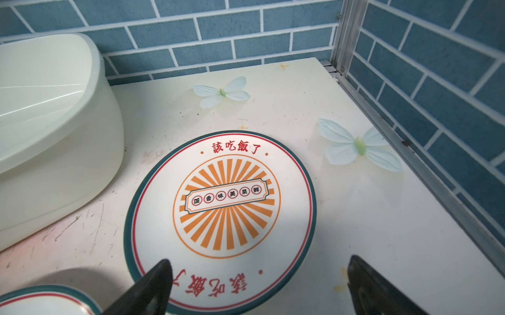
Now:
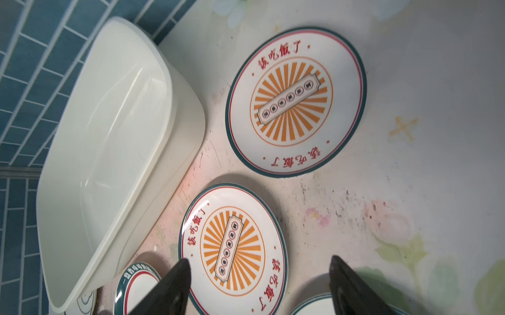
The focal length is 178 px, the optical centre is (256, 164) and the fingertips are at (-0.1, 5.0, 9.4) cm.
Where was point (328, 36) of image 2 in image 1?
[287, 153]
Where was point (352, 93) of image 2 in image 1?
[299, 217]
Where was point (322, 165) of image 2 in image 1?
[243, 312]
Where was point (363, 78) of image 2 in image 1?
[313, 205]
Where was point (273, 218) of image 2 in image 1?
out of view
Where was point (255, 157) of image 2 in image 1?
[151, 257]
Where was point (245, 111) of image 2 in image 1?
[173, 186]
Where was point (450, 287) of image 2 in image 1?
out of view
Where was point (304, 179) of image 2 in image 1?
out of view
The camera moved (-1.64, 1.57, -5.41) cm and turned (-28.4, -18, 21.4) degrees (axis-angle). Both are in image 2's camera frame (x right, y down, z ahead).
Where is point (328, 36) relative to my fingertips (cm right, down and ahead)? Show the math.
In image 1: (287, 153)
Lens distortion: small, but non-square pixels can throw off triangulation
Depth by eye ≈ 21.0 cm
Right of the camera ≈ 8.5 cm
Down from the camera ≈ -14.2 cm
From the fingertips = (right, down, depth) - fingertips = (8.5, -14.2, 21.0) - (-0.1, 5.0, 9.4) = (8.6, -19.2, 11.6) cm
If I closed now, would that point be between the fingertips? no
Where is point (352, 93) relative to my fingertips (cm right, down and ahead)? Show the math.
In image 1: (299, 217)
Lens distortion: small
Without the rotation = (299, 217) rotated by (28.4, 18, -21.4) degrees = (367, 95)
Shift in x = 367 - 352 = 15 px
Pixels from centre = 367 - 256 = 111 px
Depth = (focal length × move right - pixels from centre × move ahead) / shift = (178 × (-1.64) - 111 × (-5.41)) / 15 = (-291.92 - (-600.51)) / 15 = 308.59 / 15 = 20.6 cm
Right of the camera ≈ 11.1 cm
Down from the camera ≈ -7.8 cm
From the fingertips = (right, down, depth) - fingertips = (11.1, -7.8, 20.6) - (-0.1, 5.0, 9.4) = (11.2, -12.8, 11.2) cm
If I closed now, would that point be between the fingertips? no
